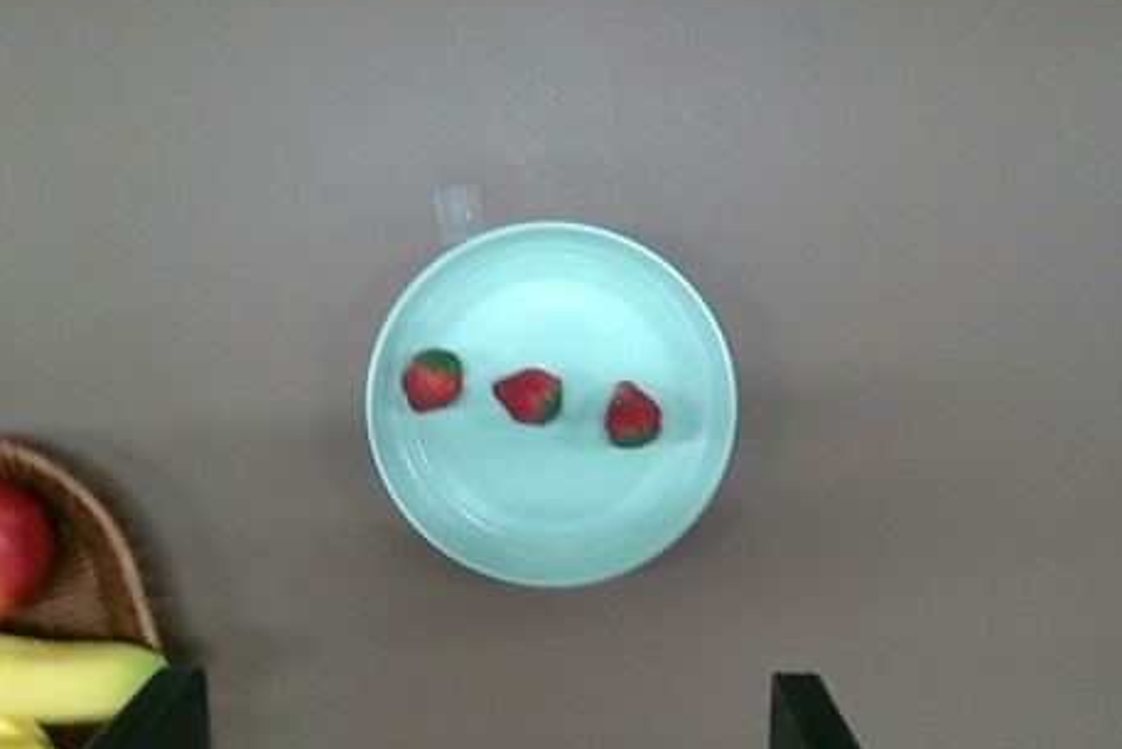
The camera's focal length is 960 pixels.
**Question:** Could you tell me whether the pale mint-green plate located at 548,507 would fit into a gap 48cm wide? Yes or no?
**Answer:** Yes

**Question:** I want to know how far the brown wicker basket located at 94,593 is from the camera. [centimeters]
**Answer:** About 52.6cm

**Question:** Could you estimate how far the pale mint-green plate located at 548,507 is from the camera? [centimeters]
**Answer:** About 53.0cm

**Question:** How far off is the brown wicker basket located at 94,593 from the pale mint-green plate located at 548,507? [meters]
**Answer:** About 0.257m

